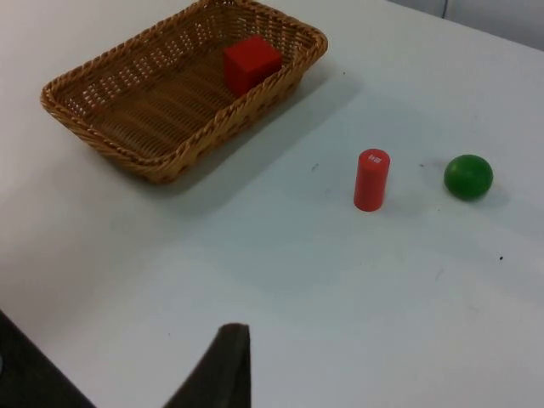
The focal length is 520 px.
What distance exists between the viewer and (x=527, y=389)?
390mm

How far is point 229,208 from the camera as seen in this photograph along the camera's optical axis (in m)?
0.521

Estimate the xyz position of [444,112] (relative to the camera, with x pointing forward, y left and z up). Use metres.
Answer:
(0.606, -0.201, 0.123)

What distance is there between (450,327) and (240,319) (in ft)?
0.569

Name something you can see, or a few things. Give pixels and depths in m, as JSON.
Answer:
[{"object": "cylinder", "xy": [371, 179], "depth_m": 0.475}]

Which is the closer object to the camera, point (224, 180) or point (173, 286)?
point (173, 286)

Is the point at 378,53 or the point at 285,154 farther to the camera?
the point at 378,53

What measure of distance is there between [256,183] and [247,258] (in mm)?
99

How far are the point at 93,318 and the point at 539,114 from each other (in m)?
0.524

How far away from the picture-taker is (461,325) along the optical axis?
0.426 meters

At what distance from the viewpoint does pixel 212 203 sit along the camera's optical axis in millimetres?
526

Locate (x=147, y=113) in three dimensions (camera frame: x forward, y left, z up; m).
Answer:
(0.603, 0.143, 0.122)

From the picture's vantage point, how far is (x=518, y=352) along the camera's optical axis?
1.344ft

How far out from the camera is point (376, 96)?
0.631 m

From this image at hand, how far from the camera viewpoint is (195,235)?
0.500 metres

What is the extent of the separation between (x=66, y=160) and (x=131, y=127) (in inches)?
3.10

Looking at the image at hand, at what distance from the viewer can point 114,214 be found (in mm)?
521

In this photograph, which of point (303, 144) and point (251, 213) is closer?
point (251, 213)
